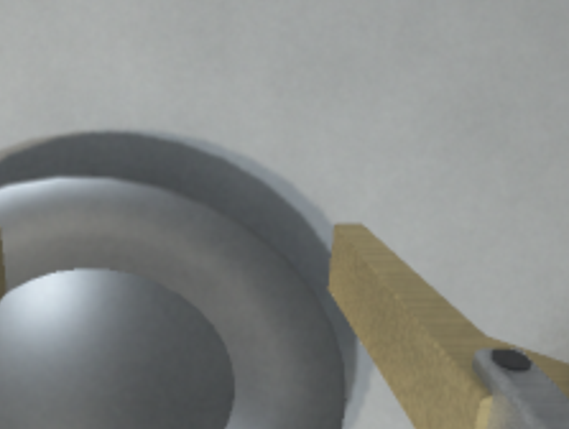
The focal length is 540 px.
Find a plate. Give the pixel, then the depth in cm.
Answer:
[118, 389], 27.4 cm

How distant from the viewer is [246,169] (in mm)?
247

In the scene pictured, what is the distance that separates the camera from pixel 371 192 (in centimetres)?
26.3

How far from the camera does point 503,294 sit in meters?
0.298

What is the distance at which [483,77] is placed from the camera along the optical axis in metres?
0.253

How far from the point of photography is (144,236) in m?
0.237

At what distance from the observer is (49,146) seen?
225mm

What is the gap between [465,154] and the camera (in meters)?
0.265

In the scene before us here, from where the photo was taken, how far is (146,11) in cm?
21.3
